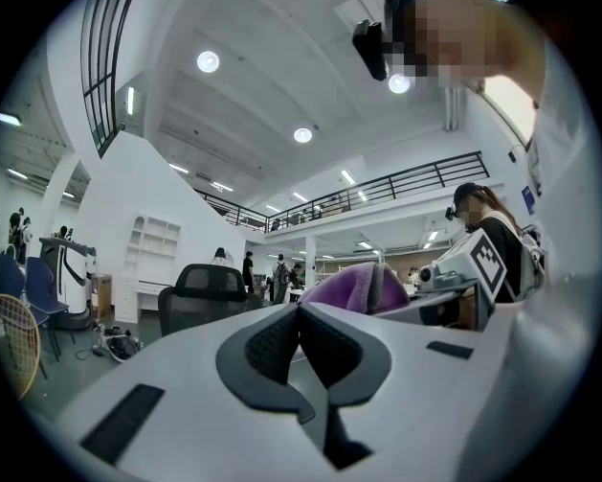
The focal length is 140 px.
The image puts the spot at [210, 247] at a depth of 295cm.
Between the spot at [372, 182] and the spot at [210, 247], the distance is 448cm.
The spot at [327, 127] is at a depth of 432cm.
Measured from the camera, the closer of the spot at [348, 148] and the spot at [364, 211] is the spot at [364, 211].
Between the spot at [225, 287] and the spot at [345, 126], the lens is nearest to the spot at [225, 287].
